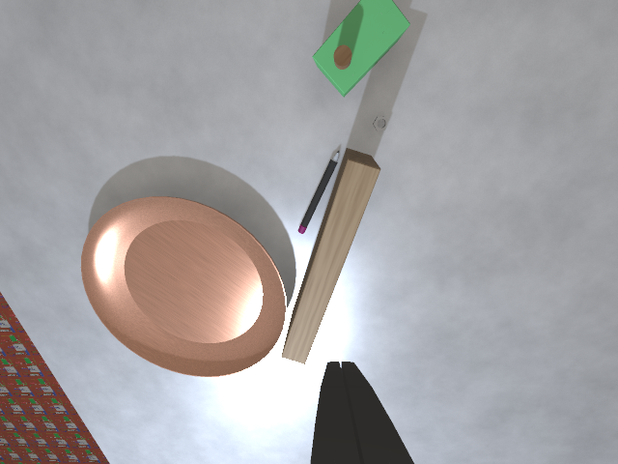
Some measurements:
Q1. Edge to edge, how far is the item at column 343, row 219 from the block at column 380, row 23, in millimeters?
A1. roughly 46 millimeters

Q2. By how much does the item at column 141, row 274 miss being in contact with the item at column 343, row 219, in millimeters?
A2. roughly 5 millimeters

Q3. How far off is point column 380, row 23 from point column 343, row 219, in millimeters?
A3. roughly 144 millimeters

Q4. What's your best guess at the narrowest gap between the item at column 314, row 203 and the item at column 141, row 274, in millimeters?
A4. roughly 41 millimeters

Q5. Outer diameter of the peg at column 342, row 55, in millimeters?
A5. roughly 13 millimeters

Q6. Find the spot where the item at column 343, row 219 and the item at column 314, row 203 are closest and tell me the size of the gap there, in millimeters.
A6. roughly 4 millimeters

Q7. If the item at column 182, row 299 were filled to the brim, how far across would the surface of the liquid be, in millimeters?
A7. roughly 254 millimeters

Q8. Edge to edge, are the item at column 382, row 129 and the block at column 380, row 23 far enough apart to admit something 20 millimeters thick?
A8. yes

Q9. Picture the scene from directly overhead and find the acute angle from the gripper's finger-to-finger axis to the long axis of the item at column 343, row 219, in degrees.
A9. roughly 75°

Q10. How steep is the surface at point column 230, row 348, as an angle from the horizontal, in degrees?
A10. roughly 23°

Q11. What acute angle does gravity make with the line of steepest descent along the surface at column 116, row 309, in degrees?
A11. roughly 58°

